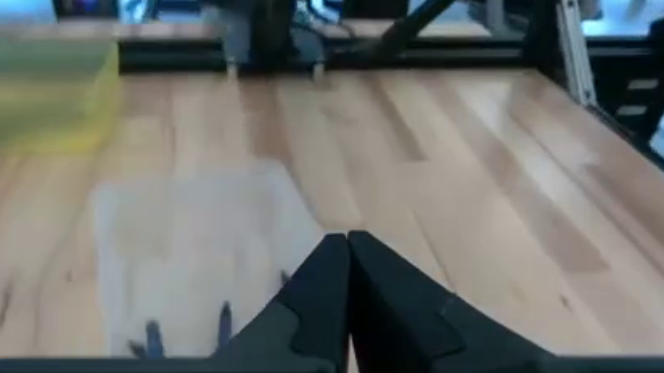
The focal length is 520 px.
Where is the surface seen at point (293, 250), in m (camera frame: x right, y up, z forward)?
(-0.030, -0.048, 0.395)

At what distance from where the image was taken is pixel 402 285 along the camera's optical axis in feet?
0.264

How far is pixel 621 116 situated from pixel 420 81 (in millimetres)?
335

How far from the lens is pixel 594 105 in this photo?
2.108 ft

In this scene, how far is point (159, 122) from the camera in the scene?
0.528m

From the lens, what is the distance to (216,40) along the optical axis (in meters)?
0.661

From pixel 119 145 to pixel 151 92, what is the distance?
11.7 centimetres

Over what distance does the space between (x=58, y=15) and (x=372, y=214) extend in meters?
2.386

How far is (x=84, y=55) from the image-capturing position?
0.525 m

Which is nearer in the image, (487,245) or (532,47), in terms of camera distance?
(487,245)

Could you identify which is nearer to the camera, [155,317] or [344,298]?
[344,298]

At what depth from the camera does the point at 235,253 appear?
1.264ft

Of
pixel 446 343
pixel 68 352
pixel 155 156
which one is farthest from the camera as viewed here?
pixel 155 156

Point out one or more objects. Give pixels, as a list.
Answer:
- clear bin [200,243]

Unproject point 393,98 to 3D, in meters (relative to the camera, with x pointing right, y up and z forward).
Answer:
(0.071, 0.104, 0.617)

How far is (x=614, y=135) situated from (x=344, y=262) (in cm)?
59.6

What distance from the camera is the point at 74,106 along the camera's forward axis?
0.443 meters

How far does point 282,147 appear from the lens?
0.512 m
